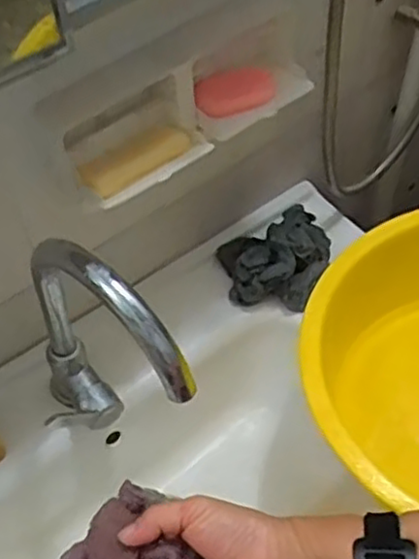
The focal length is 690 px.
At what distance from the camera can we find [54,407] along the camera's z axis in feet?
2.484

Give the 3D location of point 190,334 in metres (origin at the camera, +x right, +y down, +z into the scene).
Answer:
(-0.025, 0.073, 0.893)

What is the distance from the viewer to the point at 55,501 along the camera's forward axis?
75.8 cm

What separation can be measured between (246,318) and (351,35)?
355 mm

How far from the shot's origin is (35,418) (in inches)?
29.77

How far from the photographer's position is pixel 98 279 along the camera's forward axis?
487 millimetres

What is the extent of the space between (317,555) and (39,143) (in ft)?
1.367

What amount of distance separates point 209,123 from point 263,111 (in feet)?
0.171

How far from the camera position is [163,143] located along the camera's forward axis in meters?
0.631

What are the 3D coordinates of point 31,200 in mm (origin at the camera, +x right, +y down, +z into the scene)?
(-166, -71, 650)

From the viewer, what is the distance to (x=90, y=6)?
52.9cm

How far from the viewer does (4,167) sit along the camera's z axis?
2.051 ft

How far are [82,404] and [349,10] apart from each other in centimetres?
54.3

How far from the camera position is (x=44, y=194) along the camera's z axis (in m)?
0.651

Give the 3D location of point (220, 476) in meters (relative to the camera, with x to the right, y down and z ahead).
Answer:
(0.015, 0.257, 0.878)

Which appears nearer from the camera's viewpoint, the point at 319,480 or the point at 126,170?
the point at 126,170

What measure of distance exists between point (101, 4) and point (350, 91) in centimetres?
48.5

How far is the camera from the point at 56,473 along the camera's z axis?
75.7 cm

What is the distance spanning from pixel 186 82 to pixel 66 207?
156 mm
